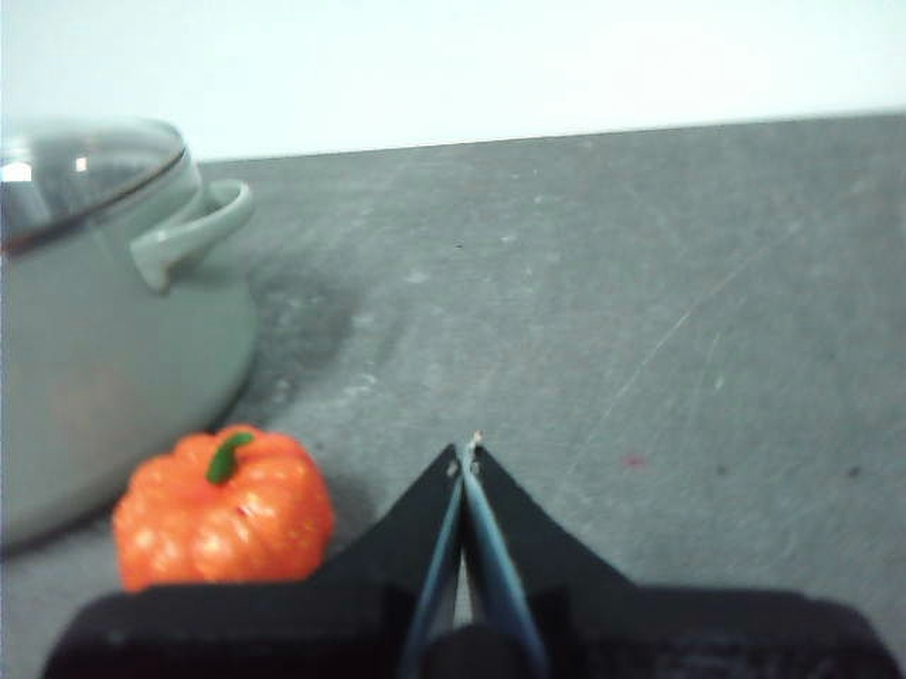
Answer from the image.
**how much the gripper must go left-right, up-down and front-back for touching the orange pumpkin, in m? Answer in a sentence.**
That's 0.085 meters to the left, 0.070 meters down and 0.080 meters forward.

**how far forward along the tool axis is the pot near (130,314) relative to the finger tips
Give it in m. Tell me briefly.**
I'd say 0.151 meters.

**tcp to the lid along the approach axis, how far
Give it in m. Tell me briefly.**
Still 0.291 meters.

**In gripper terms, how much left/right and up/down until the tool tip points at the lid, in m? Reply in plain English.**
0.244 meters to the left and 0.026 meters up to line up with the lid.

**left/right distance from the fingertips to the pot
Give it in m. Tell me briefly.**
0.146 meters to the left, roughly.

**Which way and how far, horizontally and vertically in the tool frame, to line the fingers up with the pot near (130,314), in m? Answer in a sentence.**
It's 0.146 meters to the left and 0.020 meters down in the gripper's frame.

